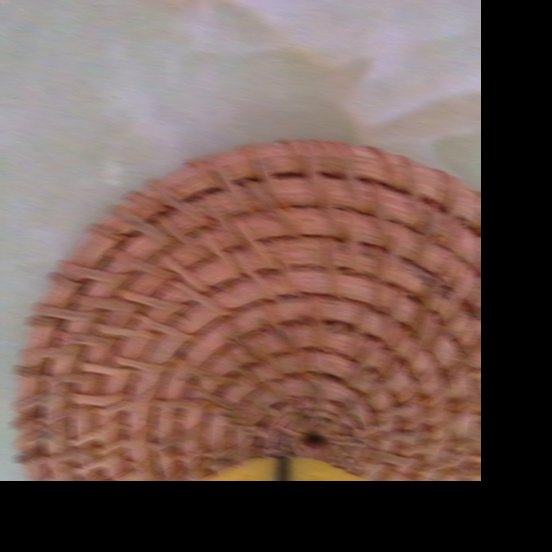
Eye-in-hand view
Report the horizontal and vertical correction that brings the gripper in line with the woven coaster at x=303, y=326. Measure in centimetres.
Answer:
right: 0.3 cm; up: 2.7 cm
